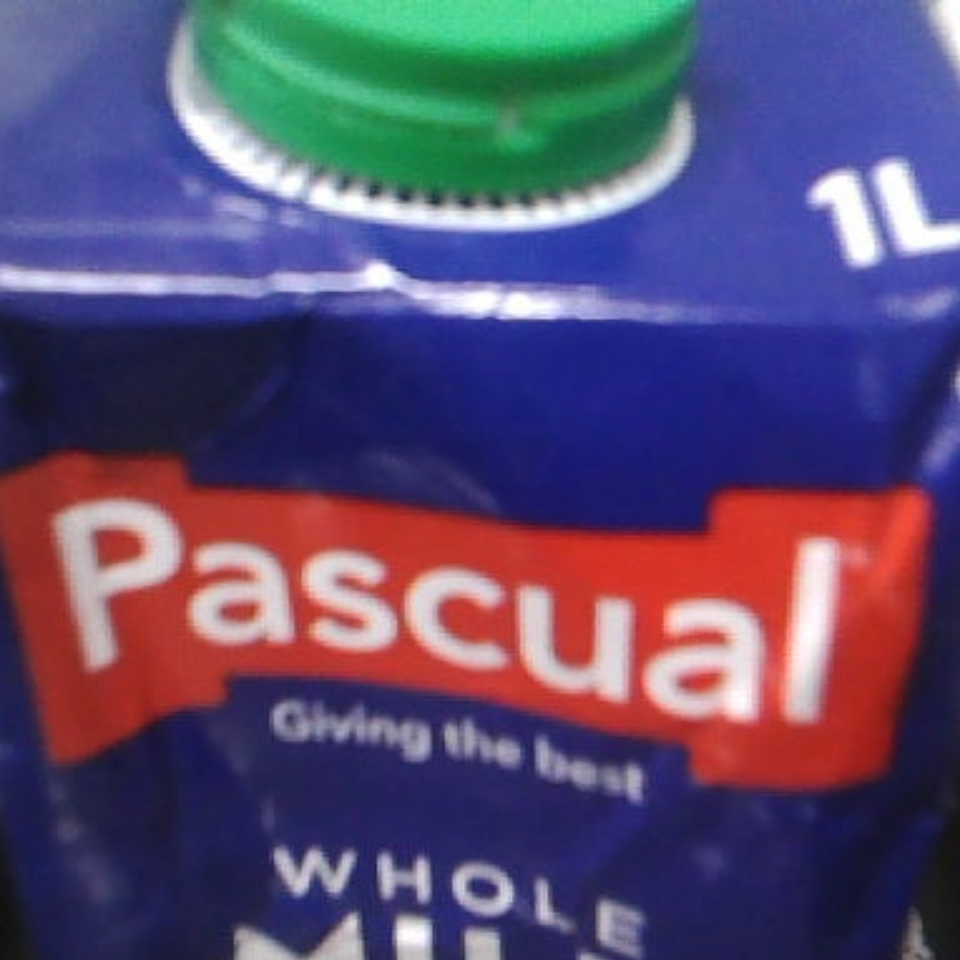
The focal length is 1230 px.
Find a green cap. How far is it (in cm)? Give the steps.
Location: (410, 94)
Edge pixels: (222, 96), (674, 96)
Size in the image = 674 − 222 = 452 px
True size ≈ 2.6 cm
Distance from the camera = focal length × true size ÷ size in the image = 1230 × 2.6 ÷ 452 = 7.1 cm
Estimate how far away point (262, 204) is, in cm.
7.0
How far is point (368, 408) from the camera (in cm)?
6.9
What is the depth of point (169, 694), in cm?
8.1
